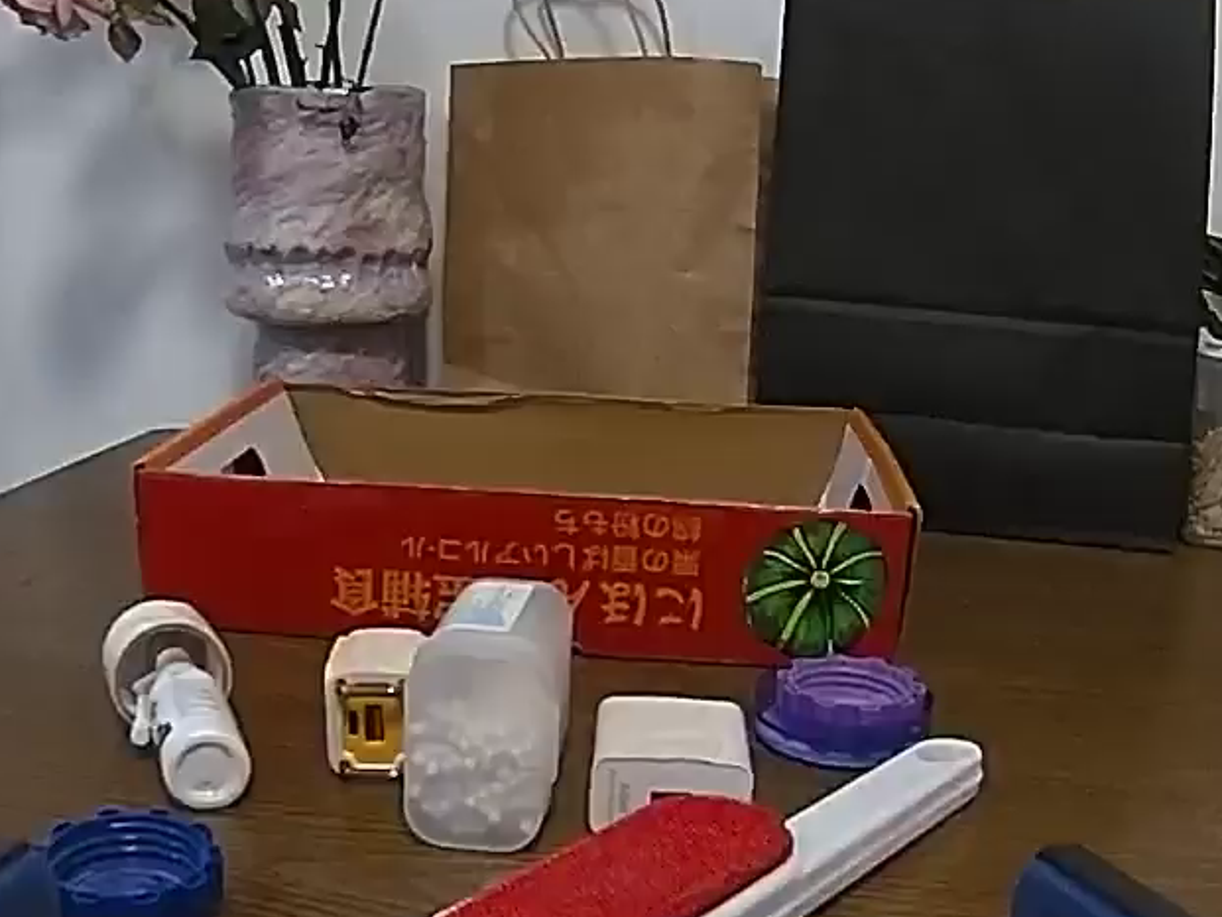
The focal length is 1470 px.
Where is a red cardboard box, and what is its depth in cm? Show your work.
Location: (705, 532)
Edges: (137, 507), (914, 541)
Size in the image = sqrt((914 - 137)^2 + (541 - 507)^2) = 778 px
Real size ≈ 32.4 cm
Distance = focal length * real size / size in the image = 1470 * 32.4 / 778 = 61.2 cm
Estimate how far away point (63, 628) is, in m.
0.62
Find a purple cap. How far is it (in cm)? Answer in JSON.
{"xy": [847, 709], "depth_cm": 50.4}
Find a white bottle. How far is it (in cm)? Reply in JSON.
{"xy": [487, 691], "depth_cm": 43.4}
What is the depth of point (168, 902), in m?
0.37
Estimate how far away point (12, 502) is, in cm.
81.7
